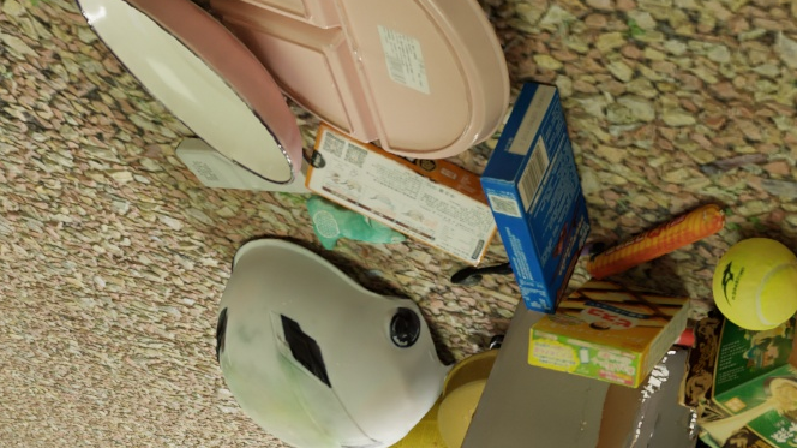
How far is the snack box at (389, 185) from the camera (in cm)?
86.2
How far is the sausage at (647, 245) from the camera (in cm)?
82.7
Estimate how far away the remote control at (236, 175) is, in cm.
93.1
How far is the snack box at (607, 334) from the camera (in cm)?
85.2
